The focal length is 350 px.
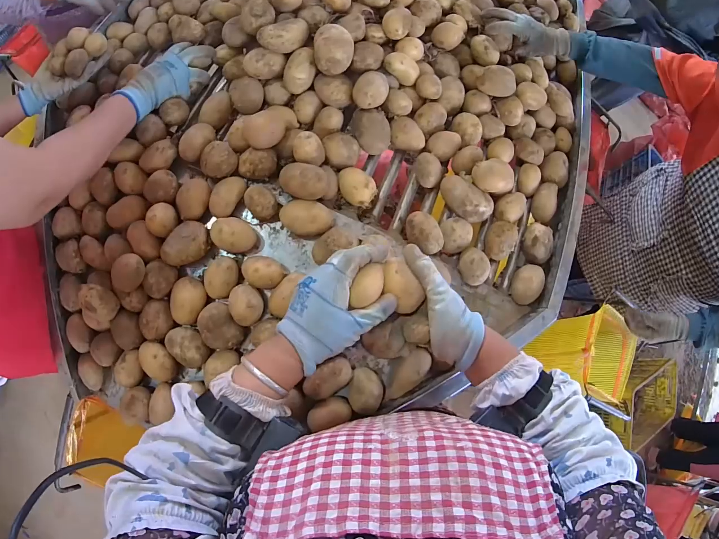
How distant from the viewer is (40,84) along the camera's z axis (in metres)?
0.305

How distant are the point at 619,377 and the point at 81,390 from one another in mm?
1102

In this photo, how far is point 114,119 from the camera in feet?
1.049

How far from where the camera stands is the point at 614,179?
3.806 ft

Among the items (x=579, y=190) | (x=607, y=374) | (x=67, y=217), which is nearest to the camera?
(x=67, y=217)

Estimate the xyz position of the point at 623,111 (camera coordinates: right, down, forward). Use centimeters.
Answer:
(195.7, -110.2, 175.5)

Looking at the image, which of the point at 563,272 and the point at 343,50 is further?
the point at 563,272

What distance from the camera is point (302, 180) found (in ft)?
1.396

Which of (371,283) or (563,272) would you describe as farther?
(563,272)

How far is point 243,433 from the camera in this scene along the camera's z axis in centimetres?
28.3

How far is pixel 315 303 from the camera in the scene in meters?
0.321

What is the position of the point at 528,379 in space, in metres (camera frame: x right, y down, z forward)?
(0.166, 0.105, 0.296)

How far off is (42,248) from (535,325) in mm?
760

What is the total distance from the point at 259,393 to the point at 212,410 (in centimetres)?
4.8

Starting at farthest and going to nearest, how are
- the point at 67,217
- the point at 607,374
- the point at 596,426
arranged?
the point at 607,374 → the point at 67,217 → the point at 596,426

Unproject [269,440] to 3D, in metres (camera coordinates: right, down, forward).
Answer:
(-0.078, 0.157, 0.280)

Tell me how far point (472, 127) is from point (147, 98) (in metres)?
0.495

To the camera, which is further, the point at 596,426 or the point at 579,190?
the point at 579,190

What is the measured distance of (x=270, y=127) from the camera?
420 mm

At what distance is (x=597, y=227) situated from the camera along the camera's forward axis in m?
0.831

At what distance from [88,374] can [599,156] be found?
124.8cm

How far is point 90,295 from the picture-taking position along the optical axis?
0.356 m

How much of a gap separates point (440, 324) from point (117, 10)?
807 millimetres
